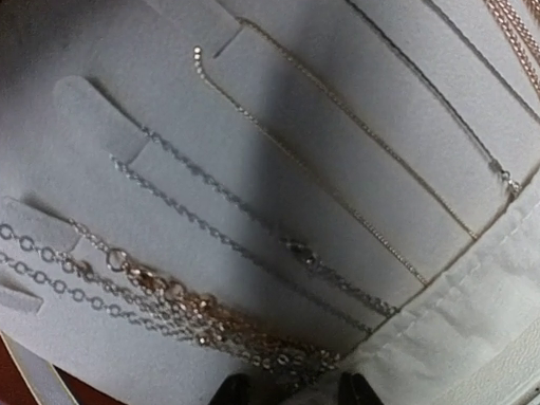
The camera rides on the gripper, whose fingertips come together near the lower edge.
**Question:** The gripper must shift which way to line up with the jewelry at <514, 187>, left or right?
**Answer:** Right.

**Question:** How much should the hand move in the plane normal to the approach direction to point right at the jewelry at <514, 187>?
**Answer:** 2.1 inches right, then 2.3 inches up.

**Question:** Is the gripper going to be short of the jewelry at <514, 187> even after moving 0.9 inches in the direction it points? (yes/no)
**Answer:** No.

